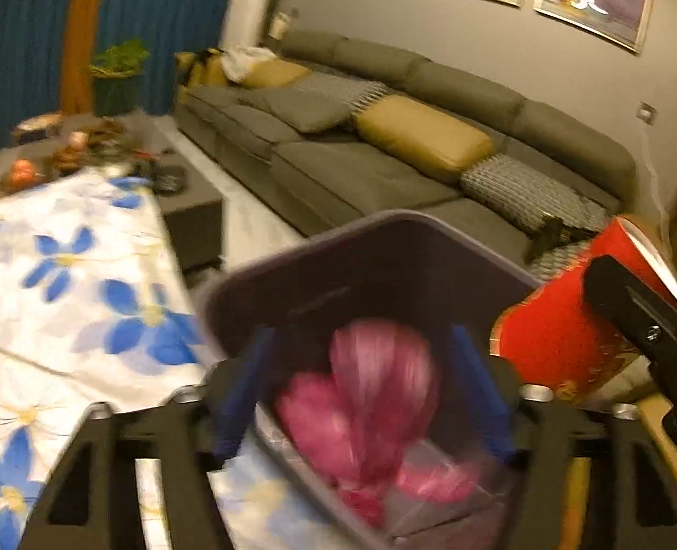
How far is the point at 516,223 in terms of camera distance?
112.4 centimetres

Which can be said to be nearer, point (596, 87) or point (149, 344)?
point (149, 344)

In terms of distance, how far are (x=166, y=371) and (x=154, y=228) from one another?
18.3cm

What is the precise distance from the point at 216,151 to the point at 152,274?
1771 mm

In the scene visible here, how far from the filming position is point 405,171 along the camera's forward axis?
4.546ft

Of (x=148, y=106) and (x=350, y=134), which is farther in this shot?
(x=148, y=106)

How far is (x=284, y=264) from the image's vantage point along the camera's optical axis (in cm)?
23.9

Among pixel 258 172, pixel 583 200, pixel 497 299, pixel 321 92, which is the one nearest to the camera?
pixel 497 299

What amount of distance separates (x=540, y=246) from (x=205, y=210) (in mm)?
1002

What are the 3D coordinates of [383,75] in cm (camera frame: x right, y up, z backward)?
(24.9, 115.6, -166.6)

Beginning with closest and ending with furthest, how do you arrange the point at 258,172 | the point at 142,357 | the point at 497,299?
the point at 142,357
the point at 497,299
the point at 258,172

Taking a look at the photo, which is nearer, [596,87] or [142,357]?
[142,357]

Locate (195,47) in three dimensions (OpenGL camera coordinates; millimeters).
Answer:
(-1378, 2040, -2309)

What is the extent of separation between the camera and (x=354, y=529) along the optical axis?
0.342 ft

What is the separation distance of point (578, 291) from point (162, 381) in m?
0.233

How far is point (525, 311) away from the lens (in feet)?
0.430

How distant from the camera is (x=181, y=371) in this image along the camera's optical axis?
199mm

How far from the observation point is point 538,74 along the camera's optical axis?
1.246 m

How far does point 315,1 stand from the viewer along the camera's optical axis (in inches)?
80.69

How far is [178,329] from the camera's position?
0.228m

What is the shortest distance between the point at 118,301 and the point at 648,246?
33.8cm

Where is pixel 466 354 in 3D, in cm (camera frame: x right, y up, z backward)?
(3.8, -2.4, -9.2)

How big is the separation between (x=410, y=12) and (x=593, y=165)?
1.475 metres
